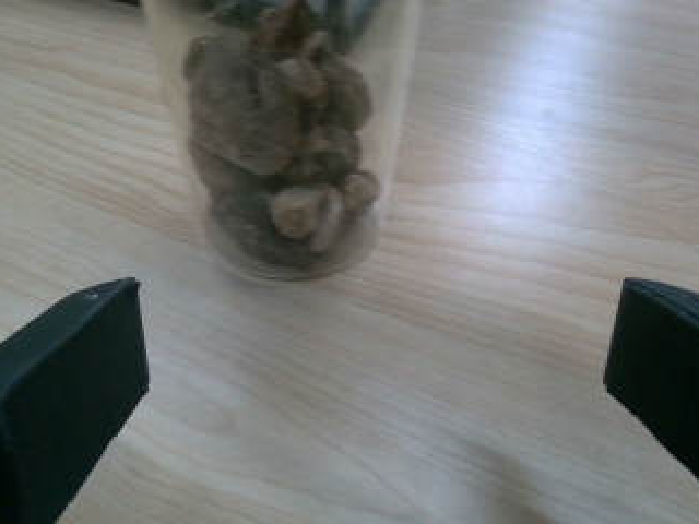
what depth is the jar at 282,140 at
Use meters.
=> 0.11
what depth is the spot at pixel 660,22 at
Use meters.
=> 0.30
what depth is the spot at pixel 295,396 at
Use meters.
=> 0.12
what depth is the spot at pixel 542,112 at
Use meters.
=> 0.22
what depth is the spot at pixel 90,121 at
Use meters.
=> 0.20
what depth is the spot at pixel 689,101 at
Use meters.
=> 0.24
